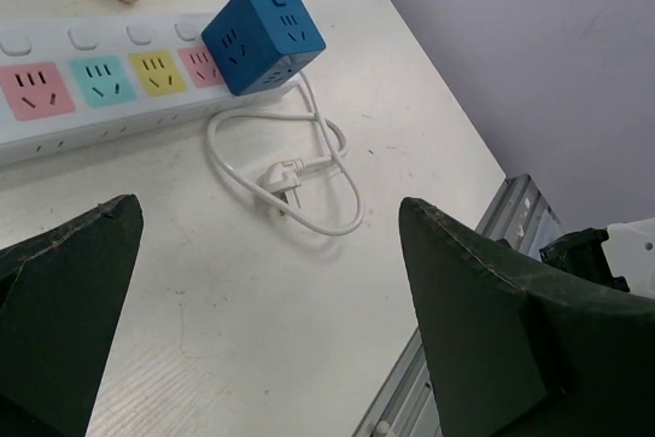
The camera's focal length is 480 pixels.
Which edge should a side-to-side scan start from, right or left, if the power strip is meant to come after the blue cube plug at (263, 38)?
right
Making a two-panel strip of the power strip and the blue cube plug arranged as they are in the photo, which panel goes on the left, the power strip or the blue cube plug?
the power strip
